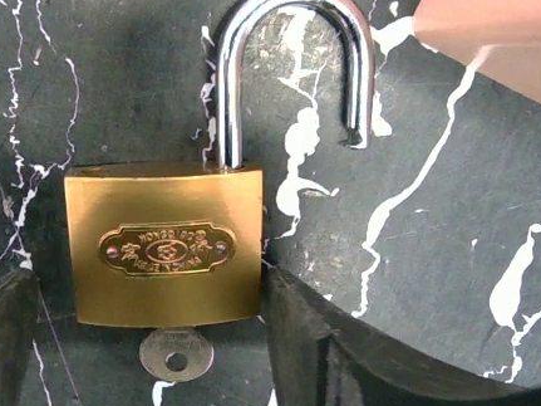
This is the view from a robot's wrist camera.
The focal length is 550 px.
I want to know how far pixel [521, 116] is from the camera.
15.2 centimetres

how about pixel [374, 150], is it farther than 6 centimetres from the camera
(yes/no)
yes

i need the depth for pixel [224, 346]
15.8 centimetres

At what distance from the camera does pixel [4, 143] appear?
13.2 centimetres

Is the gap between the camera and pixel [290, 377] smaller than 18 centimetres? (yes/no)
yes

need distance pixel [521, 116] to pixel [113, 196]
10.5 centimetres

